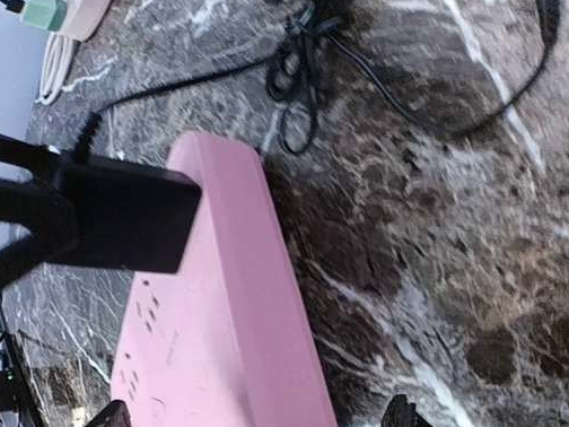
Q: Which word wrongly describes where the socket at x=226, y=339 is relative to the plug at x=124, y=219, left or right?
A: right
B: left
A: B
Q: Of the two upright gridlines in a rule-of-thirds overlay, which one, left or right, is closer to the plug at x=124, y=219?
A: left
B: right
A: A
